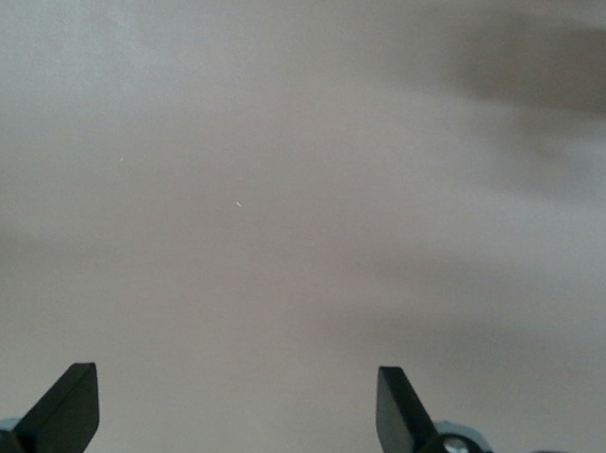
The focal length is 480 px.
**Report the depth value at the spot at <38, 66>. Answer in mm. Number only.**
532

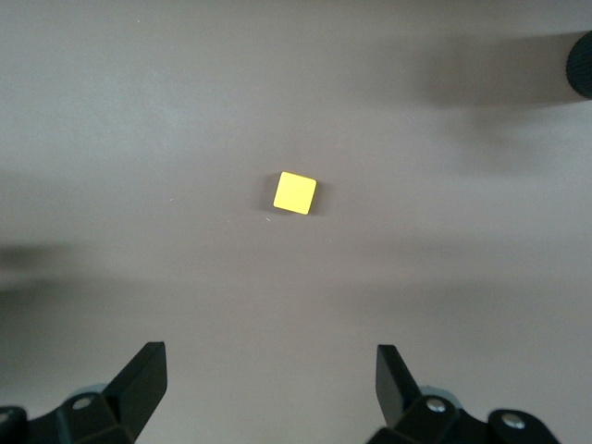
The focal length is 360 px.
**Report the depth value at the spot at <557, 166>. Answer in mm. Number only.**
538

